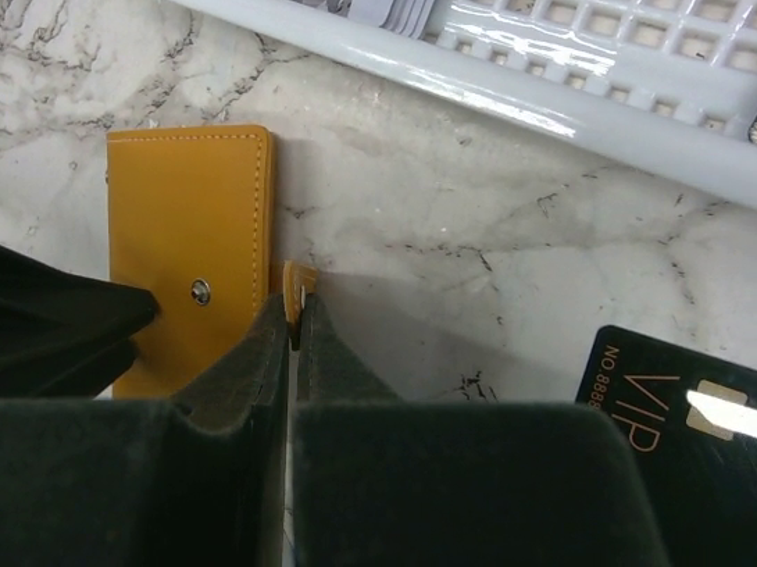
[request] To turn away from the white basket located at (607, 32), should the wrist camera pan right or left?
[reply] left
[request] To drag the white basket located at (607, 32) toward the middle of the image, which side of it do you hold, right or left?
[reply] left
